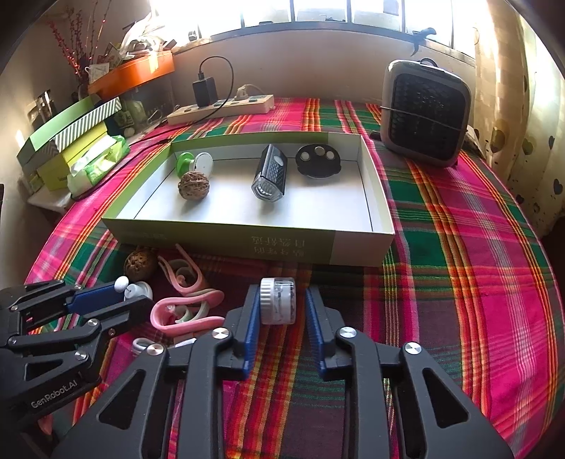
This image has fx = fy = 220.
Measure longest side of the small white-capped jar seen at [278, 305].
26 mm
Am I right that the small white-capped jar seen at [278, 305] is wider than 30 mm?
no
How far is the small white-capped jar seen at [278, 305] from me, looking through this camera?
106 mm
